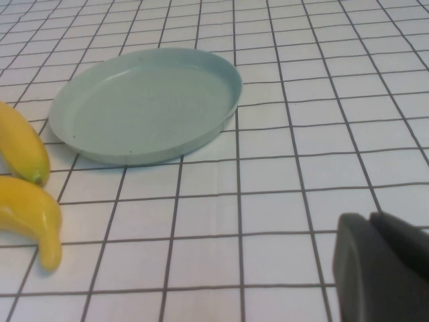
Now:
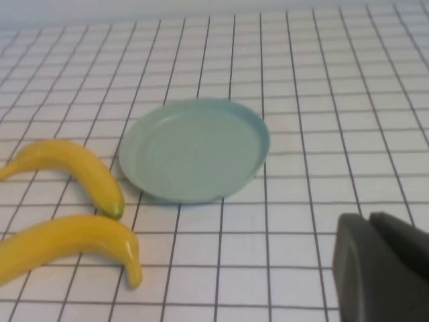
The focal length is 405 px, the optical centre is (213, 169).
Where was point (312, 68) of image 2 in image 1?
[292, 19]
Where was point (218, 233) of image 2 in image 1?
[173, 197]
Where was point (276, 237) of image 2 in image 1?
[251, 198]
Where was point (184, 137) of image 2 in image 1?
[136, 94]
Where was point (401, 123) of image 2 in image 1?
[403, 65]
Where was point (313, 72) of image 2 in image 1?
[294, 23]
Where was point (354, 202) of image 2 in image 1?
[353, 152]
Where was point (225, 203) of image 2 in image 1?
[185, 163]
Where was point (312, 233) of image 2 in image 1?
[299, 190]
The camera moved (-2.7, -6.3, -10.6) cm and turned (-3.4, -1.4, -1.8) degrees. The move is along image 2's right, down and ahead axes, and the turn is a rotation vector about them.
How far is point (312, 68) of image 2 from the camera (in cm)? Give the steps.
Match in image 1: (292, 19)
Lens distortion: small
Corrected for the turn = (292, 19) rotated by (3.4, 1.4, 1.8) degrees = (310, -7)
Parallax in y = -7 - 68 = -75 px
Pixels from centre = -7 - 169 = -176 px
Depth = (focal length × move down - pixels from centre × move ahead) / parallax = (405 × (-6.3) - (-176) × (-10.6)) / (-75) = (-2551.5 - 1865.6) / (-75) = -4417.1 / (-75) = 58.9 cm
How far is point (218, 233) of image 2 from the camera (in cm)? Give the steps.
Match in image 1: (173, 197)
Lens distortion: small
Corrected for the turn = (173, 197) rotated by (3.4, 1.4, 1.8) degrees = (183, 172)
Parallax in y = 172 - 233 = -61 px
Pixels from centre = 172 - 169 = 3 px
Depth = (focal length × move down - pixels from centre × move ahead) / parallax = (405 × (-6.3) - 3 × (-10.6)) / (-61) = (-2551.5 - (-31.8)) / (-61) = -2519.7 / (-61) = 41.3 cm
